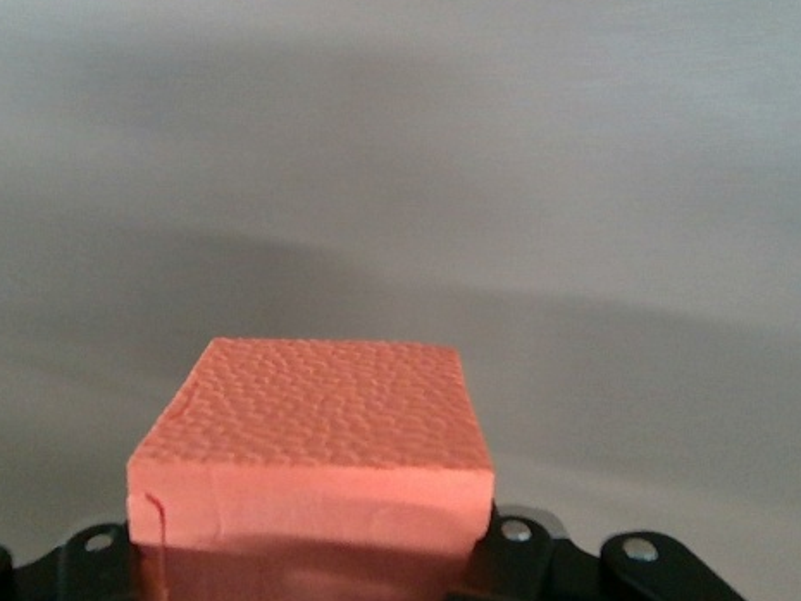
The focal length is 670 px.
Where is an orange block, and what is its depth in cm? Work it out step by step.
Position in the image: (309, 484)
Opposite edges: (128, 487), (491, 487)
Size in pixels = 491 - 128 = 363 px
True size ≈ 5.9 cm
Depth = focal length · true size / size in pixels = 670 · 5.9 / 363 = 10.9 cm
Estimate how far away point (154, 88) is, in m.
0.256
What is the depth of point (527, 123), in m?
0.237
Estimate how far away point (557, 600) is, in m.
0.102
